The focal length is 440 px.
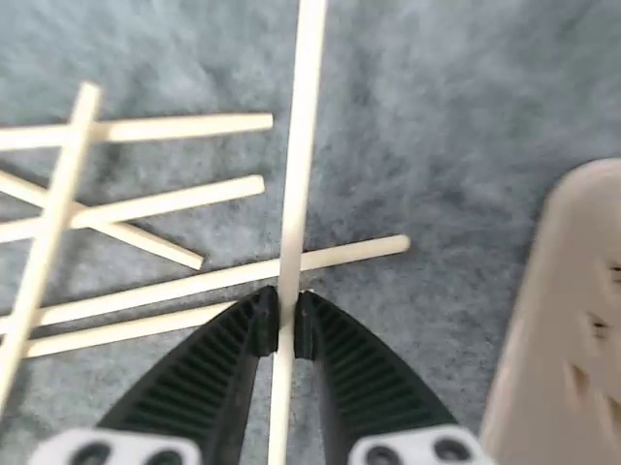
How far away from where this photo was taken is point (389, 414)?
0.280 ft

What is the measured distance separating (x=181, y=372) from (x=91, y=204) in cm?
7.8

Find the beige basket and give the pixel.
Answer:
(563, 321)

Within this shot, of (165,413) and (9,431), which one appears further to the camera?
(9,431)

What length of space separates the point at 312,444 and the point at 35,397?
0.338ft

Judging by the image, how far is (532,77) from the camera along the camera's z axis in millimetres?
138

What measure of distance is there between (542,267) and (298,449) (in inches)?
4.37

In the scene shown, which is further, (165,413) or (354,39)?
(354,39)

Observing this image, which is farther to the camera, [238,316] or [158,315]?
[158,315]

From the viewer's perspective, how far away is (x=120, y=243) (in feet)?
0.48

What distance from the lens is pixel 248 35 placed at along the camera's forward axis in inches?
5.22

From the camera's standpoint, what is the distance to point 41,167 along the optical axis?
0.14 m

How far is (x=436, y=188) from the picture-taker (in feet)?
0.48

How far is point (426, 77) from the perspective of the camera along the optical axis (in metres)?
0.14

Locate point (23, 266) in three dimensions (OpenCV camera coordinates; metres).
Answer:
(-0.100, 0.011, 0.148)

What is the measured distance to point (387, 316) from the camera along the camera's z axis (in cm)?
15.6

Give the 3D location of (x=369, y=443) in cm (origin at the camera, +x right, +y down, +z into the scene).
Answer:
(0.9, 3.7, 7.7)

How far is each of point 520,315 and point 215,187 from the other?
0.12m
